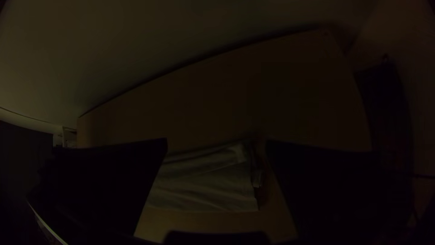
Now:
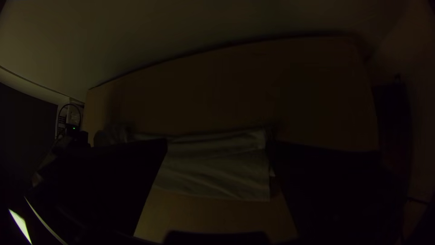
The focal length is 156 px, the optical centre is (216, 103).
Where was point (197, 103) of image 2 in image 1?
[175, 123]
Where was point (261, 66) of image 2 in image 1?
[232, 78]
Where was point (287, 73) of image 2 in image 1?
[261, 81]
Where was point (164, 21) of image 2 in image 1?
[131, 46]
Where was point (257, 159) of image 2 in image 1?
[238, 172]
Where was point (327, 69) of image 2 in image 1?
[303, 70]
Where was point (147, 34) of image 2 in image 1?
[119, 61]
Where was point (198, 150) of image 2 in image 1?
[182, 169]
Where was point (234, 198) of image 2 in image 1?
[224, 210]
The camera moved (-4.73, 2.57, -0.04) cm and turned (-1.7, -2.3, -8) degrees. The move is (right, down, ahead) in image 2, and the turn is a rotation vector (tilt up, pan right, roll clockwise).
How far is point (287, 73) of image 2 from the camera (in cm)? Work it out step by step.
Match in image 1: (261, 81)
Lens distortion: too large to triangulate
Estimated depth ≈ 33.6 cm
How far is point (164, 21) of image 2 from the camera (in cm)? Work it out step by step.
Match in image 1: (131, 46)
Lens distortion: too large to triangulate
Estimated depth ≈ 34.1 cm
